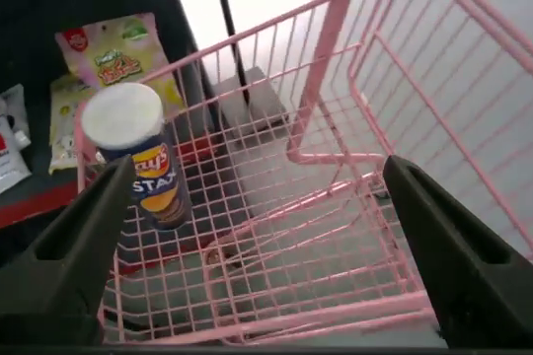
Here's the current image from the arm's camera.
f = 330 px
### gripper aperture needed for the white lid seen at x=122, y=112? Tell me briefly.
About 6.7 cm across.

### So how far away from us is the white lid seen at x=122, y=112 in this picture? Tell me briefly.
Roughly 27.6 cm from the viewpoint.

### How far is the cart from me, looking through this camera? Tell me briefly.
Approximately 94.1 cm.

